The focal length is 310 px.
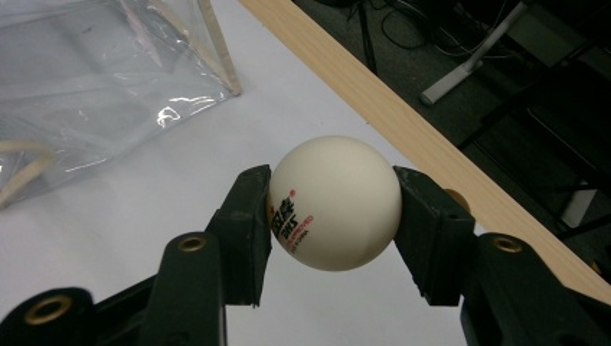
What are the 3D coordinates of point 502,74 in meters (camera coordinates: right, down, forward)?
(0.999, -0.498, 1.575)

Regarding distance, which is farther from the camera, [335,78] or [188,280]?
[335,78]

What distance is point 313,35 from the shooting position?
469mm

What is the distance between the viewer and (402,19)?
159.7 cm

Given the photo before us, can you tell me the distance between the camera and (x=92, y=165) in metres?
0.29

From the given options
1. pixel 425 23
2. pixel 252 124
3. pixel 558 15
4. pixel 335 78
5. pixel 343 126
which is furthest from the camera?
pixel 425 23

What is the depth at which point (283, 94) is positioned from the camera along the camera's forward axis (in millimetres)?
379

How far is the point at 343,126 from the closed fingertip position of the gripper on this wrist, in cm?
27.4

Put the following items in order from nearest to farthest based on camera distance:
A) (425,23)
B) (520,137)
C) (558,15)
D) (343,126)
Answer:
(343,126) < (558,15) < (520,137) < (425,23)

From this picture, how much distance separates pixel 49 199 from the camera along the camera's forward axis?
0.27 m

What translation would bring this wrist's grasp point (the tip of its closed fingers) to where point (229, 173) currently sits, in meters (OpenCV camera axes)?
(-0.084, -0.005, 0.202)

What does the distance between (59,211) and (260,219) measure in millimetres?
271

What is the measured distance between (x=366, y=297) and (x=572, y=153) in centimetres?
89.7

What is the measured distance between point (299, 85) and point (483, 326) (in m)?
0.36

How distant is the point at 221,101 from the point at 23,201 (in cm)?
19.8

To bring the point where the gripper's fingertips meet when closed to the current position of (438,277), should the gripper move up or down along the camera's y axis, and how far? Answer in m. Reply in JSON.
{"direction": "down", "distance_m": 0.018}

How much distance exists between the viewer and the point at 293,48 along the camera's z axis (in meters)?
0.44

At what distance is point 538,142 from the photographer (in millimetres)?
1388

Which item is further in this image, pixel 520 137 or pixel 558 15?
pixel 520 137

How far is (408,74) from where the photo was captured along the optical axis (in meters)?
1.42

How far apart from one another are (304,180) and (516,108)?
1.05 metres

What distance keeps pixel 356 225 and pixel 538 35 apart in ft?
5.17

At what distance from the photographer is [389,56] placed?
1.44 m

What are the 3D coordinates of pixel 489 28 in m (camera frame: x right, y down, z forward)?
(0.936, -0.733, 1.578)

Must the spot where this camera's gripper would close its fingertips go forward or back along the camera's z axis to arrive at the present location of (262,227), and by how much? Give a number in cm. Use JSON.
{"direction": "back", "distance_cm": 3.1}

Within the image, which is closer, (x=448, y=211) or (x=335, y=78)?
(x=448, y=211)

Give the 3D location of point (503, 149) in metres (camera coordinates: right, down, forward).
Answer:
(0.842, -0.099, 1.319)
